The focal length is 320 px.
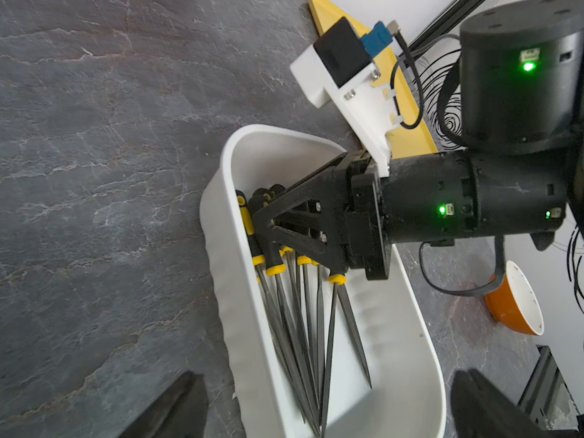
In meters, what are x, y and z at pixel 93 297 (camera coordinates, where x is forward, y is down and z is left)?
(0.198, 0.041, 0.111)

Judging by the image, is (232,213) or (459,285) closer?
(232,213)

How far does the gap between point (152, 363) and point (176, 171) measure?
12.9 cm

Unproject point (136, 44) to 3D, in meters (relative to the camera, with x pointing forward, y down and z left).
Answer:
(0.286, -0.142, 0.132)

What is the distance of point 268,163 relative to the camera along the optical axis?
0.280m

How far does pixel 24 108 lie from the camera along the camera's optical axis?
0.706ft

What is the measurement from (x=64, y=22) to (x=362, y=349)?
13.72 inches

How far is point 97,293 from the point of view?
200 mm

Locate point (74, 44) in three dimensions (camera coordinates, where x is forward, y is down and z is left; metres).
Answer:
(0.252, -0.123, 0.159)

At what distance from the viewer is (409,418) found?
262 mm

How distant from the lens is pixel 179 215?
0.248 meters

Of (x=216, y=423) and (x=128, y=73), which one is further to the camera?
(x=128, y=73)

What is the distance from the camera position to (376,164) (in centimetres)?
20.2

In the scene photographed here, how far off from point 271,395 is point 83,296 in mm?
118

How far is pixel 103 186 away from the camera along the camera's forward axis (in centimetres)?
22.5

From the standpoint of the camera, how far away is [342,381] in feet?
0.910

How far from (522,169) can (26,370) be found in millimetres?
274

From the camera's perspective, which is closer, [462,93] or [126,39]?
[462,93]

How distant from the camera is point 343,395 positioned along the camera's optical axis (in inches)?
10.76

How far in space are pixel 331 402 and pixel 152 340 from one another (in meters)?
0.146

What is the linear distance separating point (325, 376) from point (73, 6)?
0.339 meters

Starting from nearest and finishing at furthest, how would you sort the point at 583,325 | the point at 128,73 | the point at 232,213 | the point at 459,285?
1. the point at 232,213
2. the point at 128,73
3. the point at 459,285
4. the point at 583,325

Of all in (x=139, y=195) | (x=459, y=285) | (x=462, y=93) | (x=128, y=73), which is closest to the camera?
(x=462, y=93)
